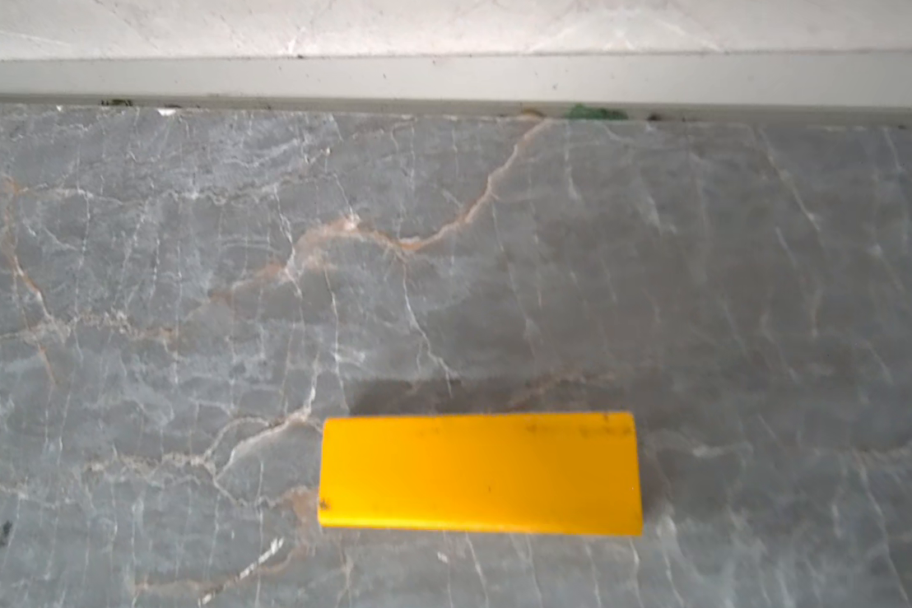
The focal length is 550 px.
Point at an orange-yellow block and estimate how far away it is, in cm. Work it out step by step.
Location: (447, 471)
Edge pixels: (321, 473), (638, 473)
Apparent size = 638 − 321 = 317 px
Real size ≈ 8.8 cm
Depth = focal length × real size ÷ apparent size = 550 × 8.8 ÷ 317 = 15.3 cm
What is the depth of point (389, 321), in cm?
18.7
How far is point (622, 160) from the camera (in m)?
0.179
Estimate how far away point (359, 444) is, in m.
0.161
